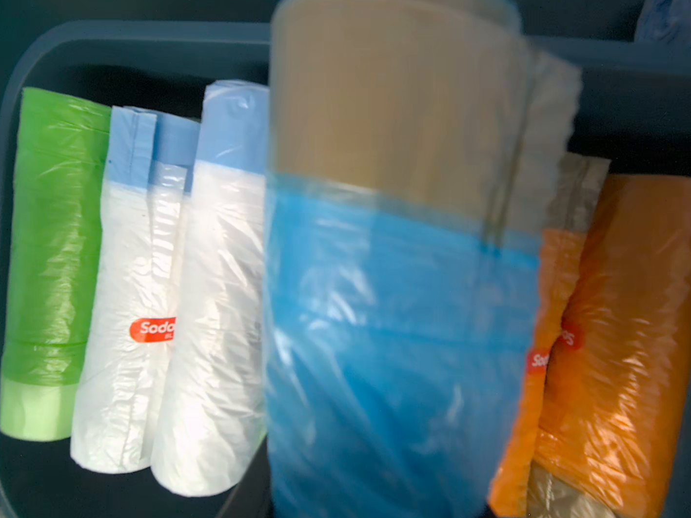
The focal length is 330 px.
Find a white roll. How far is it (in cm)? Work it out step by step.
Location: (210, 427)
Edge pixels: (200, 495), (259, 85)
Size in the image = sqrt((259 - 200)^2 + (495 - 85)^2) = 414 px
Physical size: about 14.5 cm
Distance from the camera = focal length * physical size / size in the image = 330 * 14.5 / 414 = 11.6 cm
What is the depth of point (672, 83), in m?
0.094
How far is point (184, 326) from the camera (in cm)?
12.9
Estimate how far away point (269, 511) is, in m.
0.062
